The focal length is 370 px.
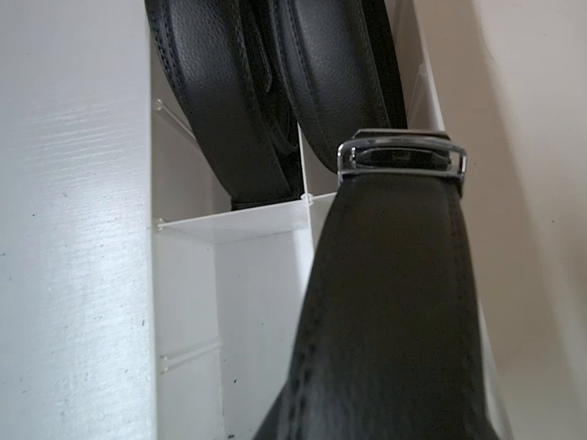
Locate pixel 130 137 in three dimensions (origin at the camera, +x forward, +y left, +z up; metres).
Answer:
(0.304, 0.118, 0.059)

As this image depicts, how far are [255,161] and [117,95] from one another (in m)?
0.175

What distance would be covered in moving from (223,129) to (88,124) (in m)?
0.177

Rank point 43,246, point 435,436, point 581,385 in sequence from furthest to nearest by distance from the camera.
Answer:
point 43,246 > point 581,385 > point 435,436

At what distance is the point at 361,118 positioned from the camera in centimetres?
16.2

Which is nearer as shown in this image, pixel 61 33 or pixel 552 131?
pixel 552 131

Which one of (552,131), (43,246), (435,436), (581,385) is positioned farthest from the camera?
(43,246)

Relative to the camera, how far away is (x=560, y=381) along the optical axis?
233 millimetres

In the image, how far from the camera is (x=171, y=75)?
0.174 m

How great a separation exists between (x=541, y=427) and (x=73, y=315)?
12.64 inches

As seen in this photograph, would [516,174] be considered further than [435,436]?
Yes

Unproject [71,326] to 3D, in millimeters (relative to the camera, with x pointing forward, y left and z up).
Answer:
(285, 141, -63)

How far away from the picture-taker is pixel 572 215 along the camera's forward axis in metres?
0.248

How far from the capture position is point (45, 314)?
28.9 centimetres

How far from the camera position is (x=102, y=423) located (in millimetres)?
271

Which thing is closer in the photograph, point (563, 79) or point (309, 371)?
point (309, 371)

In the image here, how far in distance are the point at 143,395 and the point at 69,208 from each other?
0.132 meters

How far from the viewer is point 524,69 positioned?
0.888ft

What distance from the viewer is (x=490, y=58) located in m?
0.276

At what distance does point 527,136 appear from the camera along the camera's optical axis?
26.2 cm

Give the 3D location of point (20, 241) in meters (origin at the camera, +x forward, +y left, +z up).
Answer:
(0.300, 0.182, -0.011)

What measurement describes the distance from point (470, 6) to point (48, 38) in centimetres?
34.7

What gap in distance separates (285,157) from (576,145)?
0.236 meters
